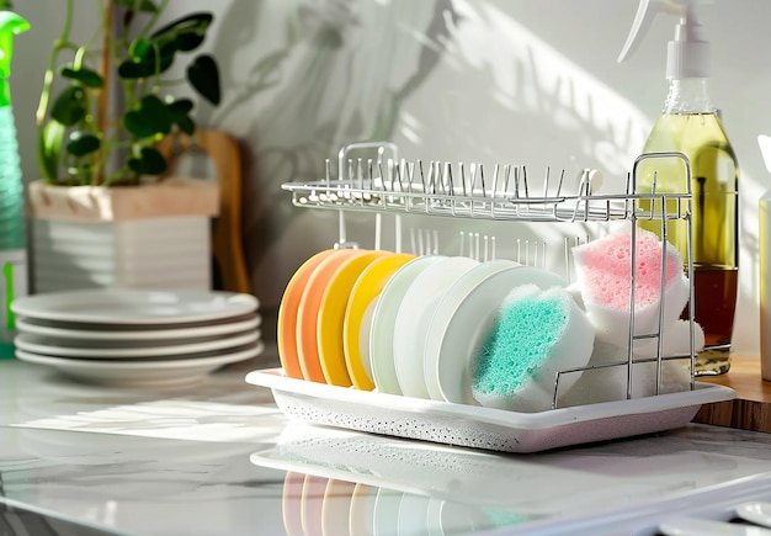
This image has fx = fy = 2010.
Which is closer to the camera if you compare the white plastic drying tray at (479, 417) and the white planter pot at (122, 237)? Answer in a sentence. Comparing how far the white plastic drying tray at (479, 417) and the white planter pot at (122, 237) are from the camera, the nearer is the white plastic drying tray.
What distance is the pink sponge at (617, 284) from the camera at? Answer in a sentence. The z-distance from the camera to the pink sponge at (617, 284) is 1.68 m.
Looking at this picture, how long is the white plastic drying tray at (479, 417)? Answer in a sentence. A ruler laid along the white plastic drying tray at (479, 417) would read about 0.41 m.
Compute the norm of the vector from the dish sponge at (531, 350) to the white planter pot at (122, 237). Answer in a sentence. The actual distance between the dish sponge at (531, 350) and the white planter pot at (122, 237) is close to 0.87 m.
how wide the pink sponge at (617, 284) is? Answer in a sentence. The pink sponge at (617, 284) has a width of 0.10 m.
